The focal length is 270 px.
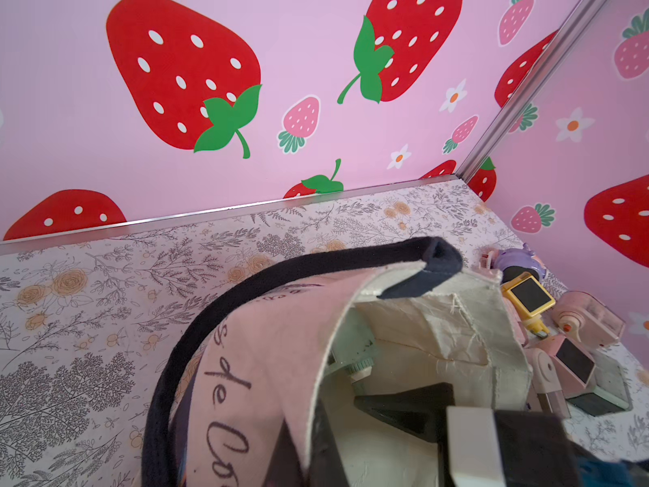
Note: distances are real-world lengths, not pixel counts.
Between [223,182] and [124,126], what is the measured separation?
15.2cm

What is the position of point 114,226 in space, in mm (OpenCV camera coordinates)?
(-333, -25, 413)

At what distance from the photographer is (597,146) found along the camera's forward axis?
0.569 metres

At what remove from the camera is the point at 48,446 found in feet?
0.820

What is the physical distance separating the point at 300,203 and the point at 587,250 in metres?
0.621

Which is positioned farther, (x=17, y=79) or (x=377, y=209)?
(x=377, y=209)

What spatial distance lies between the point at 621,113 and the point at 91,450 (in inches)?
36.41

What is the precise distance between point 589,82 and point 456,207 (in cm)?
30.7

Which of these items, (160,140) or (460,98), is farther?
(460,98)

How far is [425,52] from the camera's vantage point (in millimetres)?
462

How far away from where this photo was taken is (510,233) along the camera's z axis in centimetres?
65.1

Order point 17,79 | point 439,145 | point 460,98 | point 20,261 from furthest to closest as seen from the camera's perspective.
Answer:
point 439,145 → point 460,98 → point 20,261 → point 17,79

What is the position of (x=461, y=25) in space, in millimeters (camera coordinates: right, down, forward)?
(216, -323, 456)

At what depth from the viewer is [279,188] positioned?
20.49 inches

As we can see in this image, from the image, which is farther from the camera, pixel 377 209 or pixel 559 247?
pixel 559 247

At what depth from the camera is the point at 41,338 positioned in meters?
0.299

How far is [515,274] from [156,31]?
618mm

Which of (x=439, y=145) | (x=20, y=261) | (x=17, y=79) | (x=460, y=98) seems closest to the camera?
(x=17, y=79)

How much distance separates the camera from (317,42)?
0.371m

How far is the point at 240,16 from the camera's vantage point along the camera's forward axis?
0.313m

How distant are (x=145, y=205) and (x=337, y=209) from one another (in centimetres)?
34.1

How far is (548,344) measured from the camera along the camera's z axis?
16.06 inches

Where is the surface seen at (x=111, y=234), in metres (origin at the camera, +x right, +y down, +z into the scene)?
(-0.330, -0.013, 0.404)
